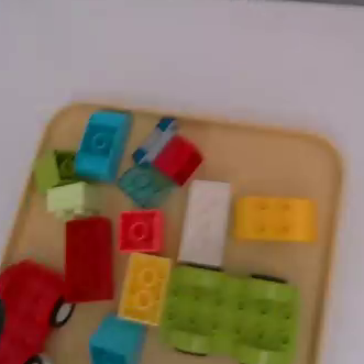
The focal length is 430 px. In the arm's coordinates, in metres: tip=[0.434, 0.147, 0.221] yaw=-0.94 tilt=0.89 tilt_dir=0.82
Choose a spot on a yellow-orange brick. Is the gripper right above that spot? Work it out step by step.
Yellow-orange brick: at (145, 288)
Spot straight below the gripper: (284, 322)
Error right in the picture ≈ -0.101 m
Error up in the picture ≈ 0.025 m
Picture right, in the arm's axes = (cos(yaw), sin(yaw)) = (cos(-0.94), sin(-0.94)) = (0.590, -0.808)
Picture up, in the arm's axes = (-sin(yaw), cos(yaw)) = (0.808, 0.590)
Move = error right × picture right + error up × picture up = -0.101 × (0.590, -0.808) + 0.025 × (0.808, 0.590) = (-0.039, 0.096) m
Goal = tip + move = (0.434, 0.147) + (-0.039, 0.096) = (0.395, 0.243) m
Distance to move = √((-0.039)² + 0.096²) = 0.104 m
Lined up (within 0.02 m)? 0.104 ≥ 0.02, so no
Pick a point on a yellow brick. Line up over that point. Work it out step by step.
Yellow brick: at (275, 219)
Spot straight below the gripper: (284, 322)
Error right in the picture ≈ 0.000 m
Error up in the picture ≈ 0.071 m
Picture right, in the arm's axes = (cos(yaw), sin(yaw)) = (cos(-0.94), sin(-0.94)) = (0.590, -0.808)
Picture up, in the arm's axes = (-sin(yaw), cos(yaw)) = (0.808, 0.590)
Move = error right × picture right + error up × picture up = 0.000 × (0.590, -0.808) + 0.071 × (0.808, 0.590) = (0.057, 0.042) m
Goal = tip + move = (0.434, 0.147) + (0.057, 0.042) = (0.491, 0.189) m
Distance to move = √(0.057² + 0.042²) = 0.071 m
Lined up before moving (within 0.02 m)? 0.071 ≥ 0.02, so no
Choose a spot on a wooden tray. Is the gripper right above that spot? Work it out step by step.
Wooden tray: at (322, 208)
Spot straight below the gripper: (284, 322)
Error right in the picture ≈ 0.035 m
Error up in the picture ≈ 0.081 m
Picture right, in the arm's axes = (cos(yaw), sin(yaw)) = (cos(-0.94), sin(-0.94)) = (0.590, -0.808)
Picture up, in the arm's axes = (-sin(yaw), cos(yaw)) = (0.808, 0.590)
Move = error right × picture right + error up × picture up = 0.035 × (0.590, -0.808) + 0.081 × (0.808, 0.590) = (0.086, 0.020) m
Goal = tip + move = (0.434, 0.147) + (0.086, 0.020) = (0.520, 0.167) m
Distance to move = √(0.086² + 0.020²) = 0.088 m
Lined up (within 0.02 m)? 0.088 ≥ 0.02, so no
